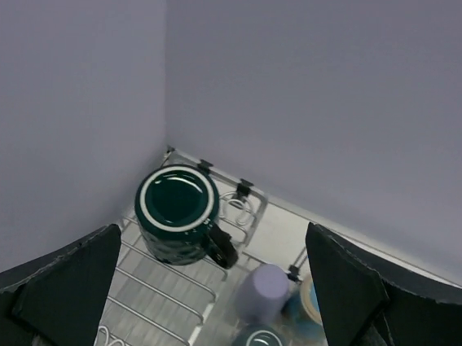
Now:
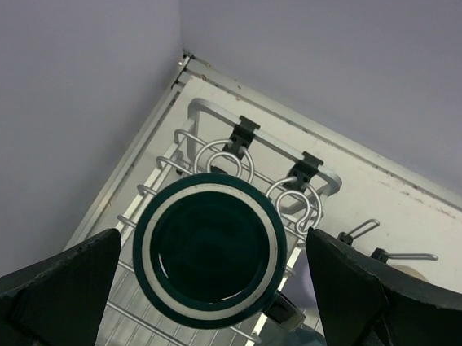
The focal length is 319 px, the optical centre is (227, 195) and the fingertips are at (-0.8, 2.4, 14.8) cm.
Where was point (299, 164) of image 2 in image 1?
[238, 187]
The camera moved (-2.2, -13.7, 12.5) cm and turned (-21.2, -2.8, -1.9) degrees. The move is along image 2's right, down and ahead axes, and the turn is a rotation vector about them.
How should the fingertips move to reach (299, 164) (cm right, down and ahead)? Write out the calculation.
Same point in image 1: (238, 187)
Lens distortion: small
With the camera's turn undone = (238, 187) rotated by (21.2, 2.8, 1.9) degrees = (258, 62)
Shift in y = 62 - 164 = -102 px
Pixels from centre = 62 - 195 = -133 px
Depth = (focal length * move down - pixels from centre * move ahead) / shift = (319 * (-13.7) - (-133) * 12.5) / (-102) = (-4370.3 - (-1662.5)) / (-102) = -2707.8 / (-102) = 26.5 cm
Right of the camera = (x - centre x) * depth / focal length = (299 - 227) * 26.5 / 319 = 6.0 cm
Down from the camera = (y - centre y) * depth / focal length = (164 - 195) * 26.5 / 319 = -2.6 cm
Offset = (right, down, depth) - fingertips = (6.0, -2.6, 26.5) - (-0.8, 2.4, 14.8) = (6.8, -5.0, 11.7) cm
Is that point where the fingertips would close? no
